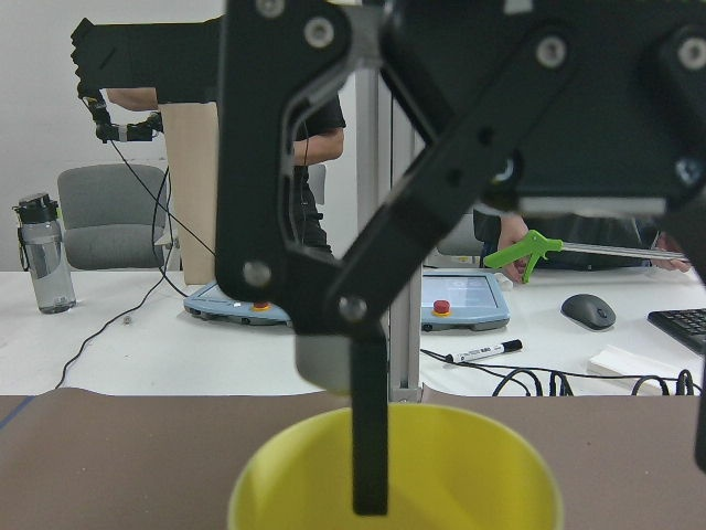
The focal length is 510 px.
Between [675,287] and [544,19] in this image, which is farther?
[675,287]

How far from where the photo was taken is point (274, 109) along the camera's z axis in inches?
4.49

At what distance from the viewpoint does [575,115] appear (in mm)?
114

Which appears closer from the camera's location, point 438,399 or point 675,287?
point 438,399

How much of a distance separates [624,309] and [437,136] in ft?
3.408

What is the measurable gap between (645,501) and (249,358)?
1.975 feet

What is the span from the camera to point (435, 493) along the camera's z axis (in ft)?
0.536

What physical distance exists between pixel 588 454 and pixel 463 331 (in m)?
0.461

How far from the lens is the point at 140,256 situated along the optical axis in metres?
2.134

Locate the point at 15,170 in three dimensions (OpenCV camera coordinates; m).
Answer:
(-1.549, -0.447, 2.345)

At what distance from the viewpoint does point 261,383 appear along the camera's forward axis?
30.77 inches

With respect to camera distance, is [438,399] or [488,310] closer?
[438,399]

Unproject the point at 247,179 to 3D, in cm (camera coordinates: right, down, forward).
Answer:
(-2.4, -2.0, 11.7)

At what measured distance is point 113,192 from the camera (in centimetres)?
210.4

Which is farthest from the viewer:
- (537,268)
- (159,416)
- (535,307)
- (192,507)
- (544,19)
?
(537,268)

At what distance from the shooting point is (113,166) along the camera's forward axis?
209.0cm

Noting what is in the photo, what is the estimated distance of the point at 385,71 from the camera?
12.1 cm

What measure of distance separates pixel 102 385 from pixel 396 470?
74.4cm

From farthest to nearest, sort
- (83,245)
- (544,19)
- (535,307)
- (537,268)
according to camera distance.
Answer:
(83,245), (537,268), (535,307), (544,19)

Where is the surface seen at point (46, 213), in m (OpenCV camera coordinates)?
(-0.592, -0.105, 0.988)

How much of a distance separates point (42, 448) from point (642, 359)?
0.825 m

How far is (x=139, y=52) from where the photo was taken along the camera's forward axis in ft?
3.341

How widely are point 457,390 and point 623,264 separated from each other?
739mm
